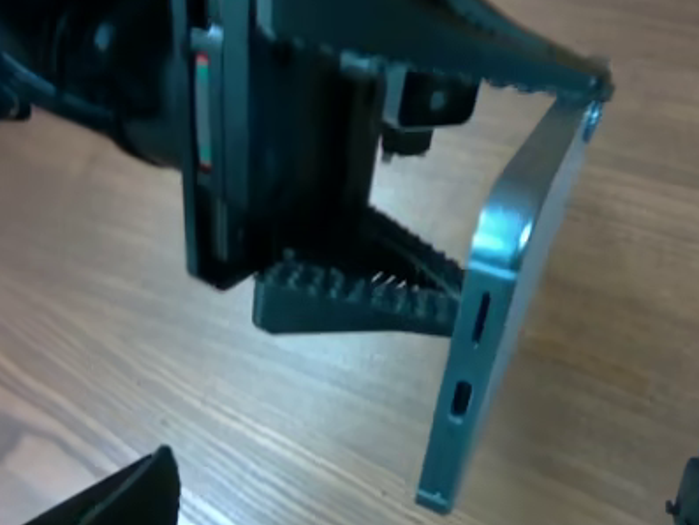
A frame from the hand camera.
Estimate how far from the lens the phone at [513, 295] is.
8.4 cm.
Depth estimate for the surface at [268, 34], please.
14.0 cm.
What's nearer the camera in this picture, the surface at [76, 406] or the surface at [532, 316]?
The surface at [532, 316].
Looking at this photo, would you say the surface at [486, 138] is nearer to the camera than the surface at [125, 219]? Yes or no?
Yes.
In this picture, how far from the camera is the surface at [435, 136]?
48.1 cm.
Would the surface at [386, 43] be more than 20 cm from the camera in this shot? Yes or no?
No.
